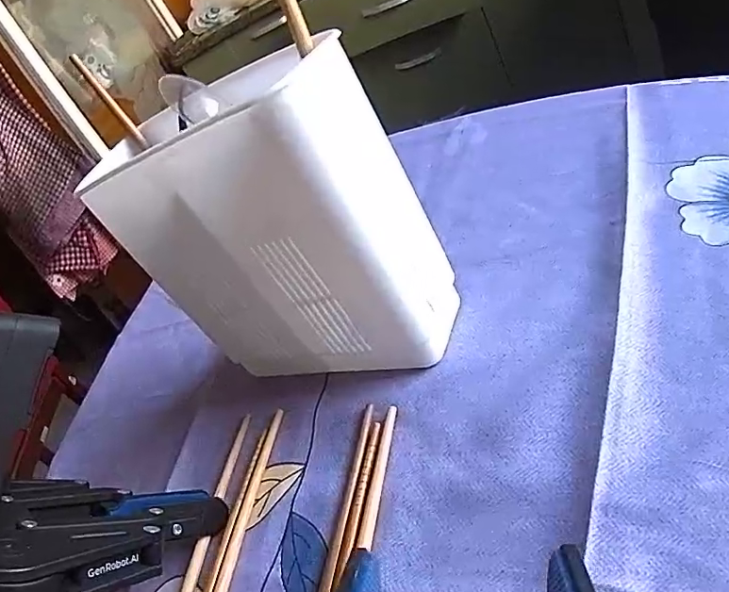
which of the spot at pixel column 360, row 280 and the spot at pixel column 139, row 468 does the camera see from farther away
The spot at pixel column 139, row 468 is further away.
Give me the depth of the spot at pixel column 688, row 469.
Close to 0.182 m.
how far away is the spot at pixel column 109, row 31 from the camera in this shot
Depth: 1.431 m.
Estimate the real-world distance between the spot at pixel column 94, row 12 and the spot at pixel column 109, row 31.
It's about 0.079 m.
